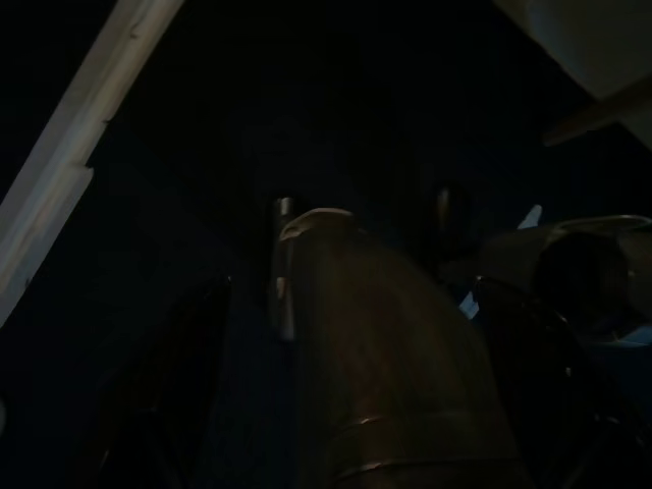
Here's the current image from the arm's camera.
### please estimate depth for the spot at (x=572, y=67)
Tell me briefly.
Roughly 24.2 inches from the viewpoint.

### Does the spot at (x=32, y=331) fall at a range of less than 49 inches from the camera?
Yes

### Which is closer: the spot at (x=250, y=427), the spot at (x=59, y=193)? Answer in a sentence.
The nearer one is the spot at (x=59, y=193).

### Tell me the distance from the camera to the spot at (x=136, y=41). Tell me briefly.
20.1 inches, roughly.

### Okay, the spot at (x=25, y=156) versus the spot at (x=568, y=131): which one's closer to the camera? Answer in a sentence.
Pretty sure it's the spot at (x=25, y=156).

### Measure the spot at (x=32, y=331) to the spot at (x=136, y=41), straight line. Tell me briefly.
Approximately 15.7 inches.

